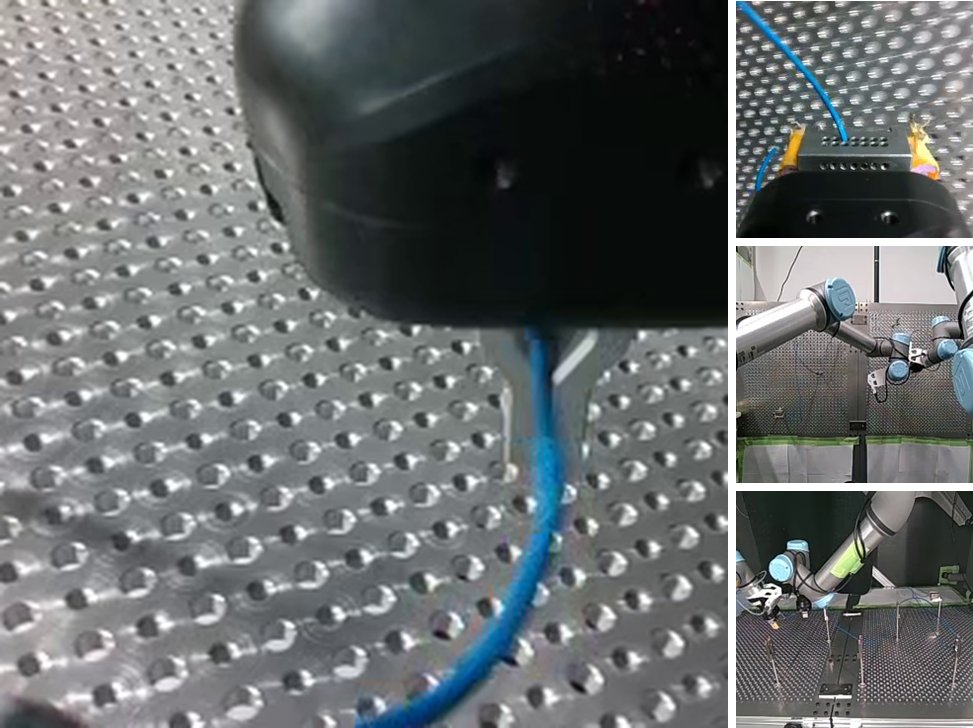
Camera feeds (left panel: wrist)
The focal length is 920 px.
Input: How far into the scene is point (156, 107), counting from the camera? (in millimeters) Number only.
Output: 430
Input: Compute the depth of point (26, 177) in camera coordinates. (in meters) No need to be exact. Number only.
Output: 0.38
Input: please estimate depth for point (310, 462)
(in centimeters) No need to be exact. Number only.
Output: 29
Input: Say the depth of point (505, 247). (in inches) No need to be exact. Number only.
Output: 3
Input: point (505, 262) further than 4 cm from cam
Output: Yep.
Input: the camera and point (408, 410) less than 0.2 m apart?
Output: Nope.
